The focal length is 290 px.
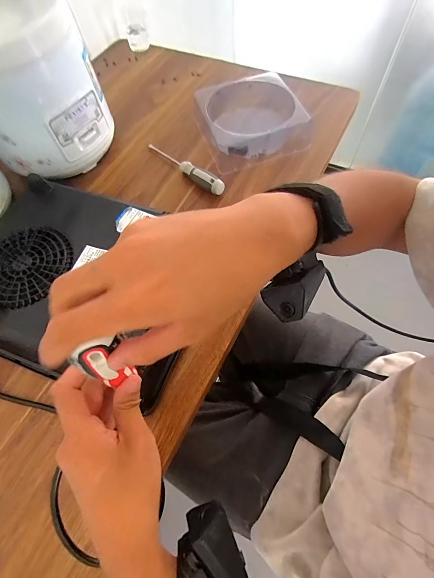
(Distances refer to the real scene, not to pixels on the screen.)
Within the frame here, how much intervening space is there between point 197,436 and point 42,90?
0.556 m

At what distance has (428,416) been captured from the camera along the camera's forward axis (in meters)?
0.267

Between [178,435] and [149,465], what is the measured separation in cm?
12.5

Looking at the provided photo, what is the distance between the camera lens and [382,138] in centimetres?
133.2

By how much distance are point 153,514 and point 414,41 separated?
4.386 feet

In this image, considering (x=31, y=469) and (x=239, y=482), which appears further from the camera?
(x=239, y=482)

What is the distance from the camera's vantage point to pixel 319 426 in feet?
1.293

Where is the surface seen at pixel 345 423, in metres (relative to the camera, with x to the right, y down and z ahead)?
(0.172, 0.182, 0.389)

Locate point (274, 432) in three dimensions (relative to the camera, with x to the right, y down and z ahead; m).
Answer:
(0.096, 0.242, 0.483)

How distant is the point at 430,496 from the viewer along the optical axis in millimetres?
242

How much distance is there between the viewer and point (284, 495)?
0.385 metres

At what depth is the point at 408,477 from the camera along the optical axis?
265mm

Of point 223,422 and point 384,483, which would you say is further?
point 223,422

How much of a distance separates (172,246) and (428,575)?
31.0 cm

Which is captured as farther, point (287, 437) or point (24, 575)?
point (287, 437)

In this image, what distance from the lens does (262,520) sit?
1.260 feet

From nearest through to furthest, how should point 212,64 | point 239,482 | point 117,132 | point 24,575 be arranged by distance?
1. point 24,575
2. point 239,482
3. point 117,132
4. point 212,64

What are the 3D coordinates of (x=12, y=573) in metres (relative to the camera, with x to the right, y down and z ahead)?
(-0.198, 0.277, 0.276)

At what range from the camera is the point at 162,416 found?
1.096 ft

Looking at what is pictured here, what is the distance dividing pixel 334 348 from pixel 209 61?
0.679m

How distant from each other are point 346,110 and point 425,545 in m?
0.597

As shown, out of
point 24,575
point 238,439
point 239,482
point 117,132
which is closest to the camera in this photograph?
point 24,575

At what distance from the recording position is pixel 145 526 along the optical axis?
0.195m
